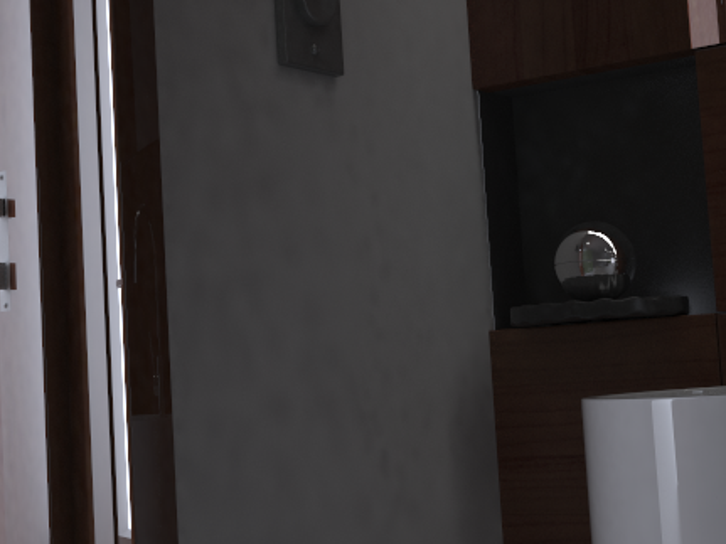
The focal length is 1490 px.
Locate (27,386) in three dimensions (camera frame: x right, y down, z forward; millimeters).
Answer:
(-319, 109, 1433)

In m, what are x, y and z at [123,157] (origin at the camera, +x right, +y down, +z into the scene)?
(-0.23, -0.11, 1.42)

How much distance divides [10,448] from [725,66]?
3.05 feet

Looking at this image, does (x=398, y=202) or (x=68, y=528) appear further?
(x=398, y=202)

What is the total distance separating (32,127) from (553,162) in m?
0.82

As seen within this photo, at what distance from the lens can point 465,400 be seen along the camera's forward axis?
1.88 metres

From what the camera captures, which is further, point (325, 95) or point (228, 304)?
point (325, 95)

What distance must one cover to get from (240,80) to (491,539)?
0.70 m

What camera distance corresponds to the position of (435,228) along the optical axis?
6.11 feet

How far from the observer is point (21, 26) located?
4.76 ft

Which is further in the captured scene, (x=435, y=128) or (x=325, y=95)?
(x=435, y=128)

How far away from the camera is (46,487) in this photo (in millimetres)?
1414

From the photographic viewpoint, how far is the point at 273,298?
1.59m

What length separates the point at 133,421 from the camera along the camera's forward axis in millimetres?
1402

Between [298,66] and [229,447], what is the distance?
43 centimetres

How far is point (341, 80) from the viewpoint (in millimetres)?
1725

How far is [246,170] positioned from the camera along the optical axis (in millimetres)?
1571

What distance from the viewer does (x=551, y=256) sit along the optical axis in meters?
2.02

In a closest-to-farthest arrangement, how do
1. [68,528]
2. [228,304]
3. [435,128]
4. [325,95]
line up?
[68,528] → [228,304] → [325,95] → [435,128]

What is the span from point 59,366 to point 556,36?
2.65 feet

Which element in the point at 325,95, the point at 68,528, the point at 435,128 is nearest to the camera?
the point at 68,528

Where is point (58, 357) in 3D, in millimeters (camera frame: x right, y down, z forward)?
(-291, 82, 1435)

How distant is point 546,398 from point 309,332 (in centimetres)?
40
